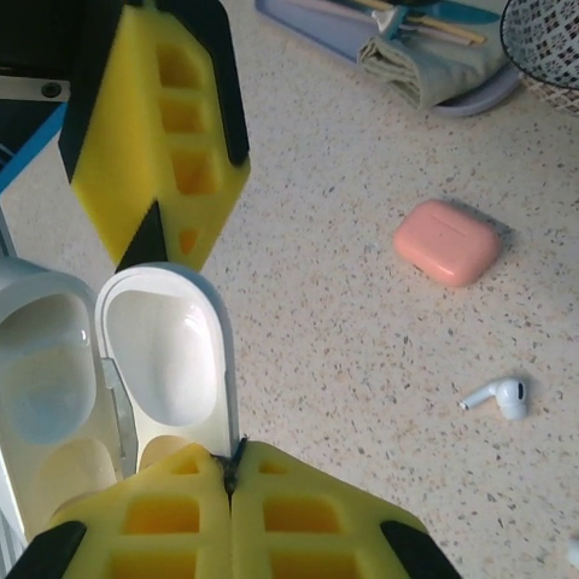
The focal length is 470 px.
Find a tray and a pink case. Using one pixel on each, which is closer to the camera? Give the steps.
Tray: at (320, 30), depth: about 44.1 cm
Pink case: at (446, 240), depth: about 28.8 cm
Compare the depths: 28.8 < 44.1
Answer: pink case
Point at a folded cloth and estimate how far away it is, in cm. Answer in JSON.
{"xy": [416, 54], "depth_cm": 32.9}
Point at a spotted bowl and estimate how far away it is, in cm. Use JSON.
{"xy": [561, 48], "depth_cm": 30.0}
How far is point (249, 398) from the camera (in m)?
0.339
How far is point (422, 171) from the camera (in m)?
0.337
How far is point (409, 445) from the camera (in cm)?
27.5
